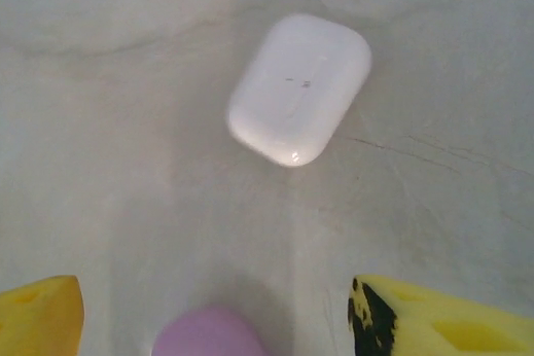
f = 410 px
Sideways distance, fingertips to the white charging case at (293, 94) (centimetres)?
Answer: 3.1 centimetres right, roughly.
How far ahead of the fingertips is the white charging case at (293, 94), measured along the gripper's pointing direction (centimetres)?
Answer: Around 8.2 centimetres forward.
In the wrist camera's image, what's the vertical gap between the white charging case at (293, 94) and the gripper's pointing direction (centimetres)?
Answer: That's 2.1 centimetres up, gripper frame.
